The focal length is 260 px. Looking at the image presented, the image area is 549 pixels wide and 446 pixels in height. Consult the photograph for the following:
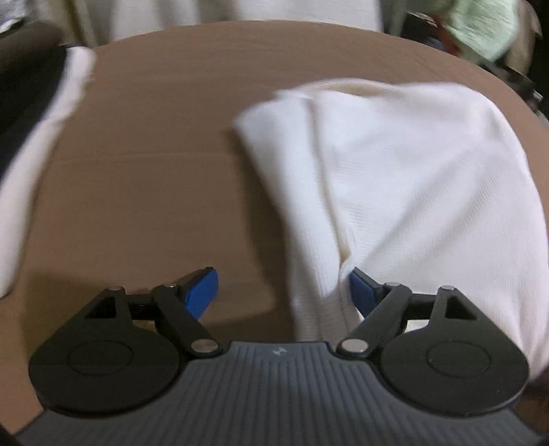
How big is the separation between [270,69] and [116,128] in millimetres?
234

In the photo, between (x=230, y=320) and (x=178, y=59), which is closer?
(x=230, y=320)

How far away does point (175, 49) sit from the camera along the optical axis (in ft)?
1.22

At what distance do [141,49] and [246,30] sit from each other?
223 millimetres

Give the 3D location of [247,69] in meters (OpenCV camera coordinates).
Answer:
(-0.047, -0.226, 0.332)

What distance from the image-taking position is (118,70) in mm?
341

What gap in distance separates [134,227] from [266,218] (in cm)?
11.8

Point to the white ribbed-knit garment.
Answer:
(394,191)

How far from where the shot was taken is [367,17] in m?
0.56

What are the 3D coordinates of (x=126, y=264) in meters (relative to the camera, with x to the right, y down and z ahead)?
(-0.127, 0.036, 0.182)

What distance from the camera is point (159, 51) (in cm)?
37.1

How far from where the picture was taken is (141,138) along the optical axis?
0.828ft

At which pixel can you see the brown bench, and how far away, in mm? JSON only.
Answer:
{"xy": [154, 154], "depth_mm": 241}

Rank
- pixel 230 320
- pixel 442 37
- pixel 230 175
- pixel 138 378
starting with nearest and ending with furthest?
1. pixel 138 378
2. pixel 230 320
3. pixel 230 175
4. pixel 442 37

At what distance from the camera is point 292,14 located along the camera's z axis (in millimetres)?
544

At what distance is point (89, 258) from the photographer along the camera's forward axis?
0.594 feet

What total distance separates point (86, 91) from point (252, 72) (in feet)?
0.98

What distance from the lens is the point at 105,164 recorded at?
0.766 feet

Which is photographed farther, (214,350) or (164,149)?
(164,149)
